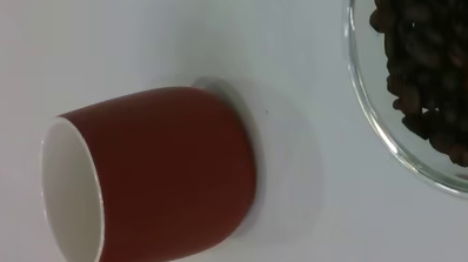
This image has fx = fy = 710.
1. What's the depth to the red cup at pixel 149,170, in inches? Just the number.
13.6
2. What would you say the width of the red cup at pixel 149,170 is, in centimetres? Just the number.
11.2
